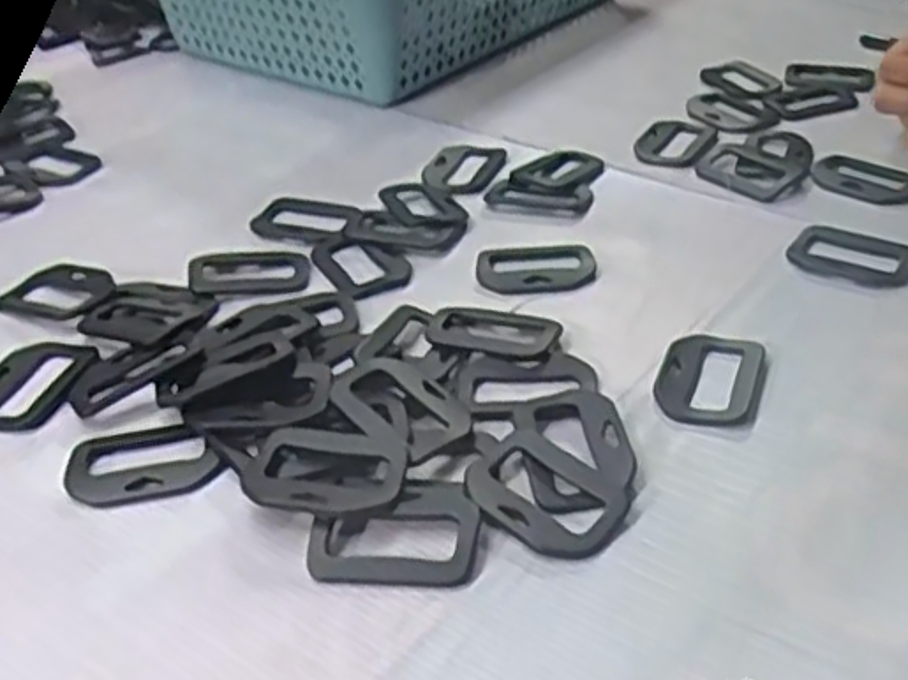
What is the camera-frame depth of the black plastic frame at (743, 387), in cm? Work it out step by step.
Edge pixels: (654, 383), (765, 383)
True size across the line of sight ~ 4.9 cm
Apparent size = 765 - 654 = 111 px
Focal length ~ 1020 px
Depth = focal length * true size / apparent size = 1020 * 4.9 / 111 = 45.0 cm
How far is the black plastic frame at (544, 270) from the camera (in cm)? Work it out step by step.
Edge pixels: (476, 273), (597, 266)
True size across the line of sight ~ 6.3 cm
Apparent size = sqrt((597 - 476)**2 + (273 - 266)**2) = 121 px
Depth = focal length * true size / apparent size = 1020 * 6.3 / 121 = 53.1 cm
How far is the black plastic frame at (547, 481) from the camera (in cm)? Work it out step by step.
Edge pixels: (477, 457), (606, 546)
True size across the line of sight ~ 5.9 cm
Apparent size = sqrt((606 - 477)**2 + (546 - 457)**2) = 157 px
Depth = focal length * true size / apparent size = 1020 * 5.9 / 157 = 38.3 cm
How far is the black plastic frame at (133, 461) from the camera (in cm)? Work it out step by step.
Edge pixels: (63, 484), (220, 456)
True size across the line of sight ~ 6.4 cm
Apparent size = sqrt((220 - 63)**2 + (484 - 456)**2) = 159 px
Depth = focal length * true size / apparent size = 1020 * 6.4 / 159 = 41.1 cm
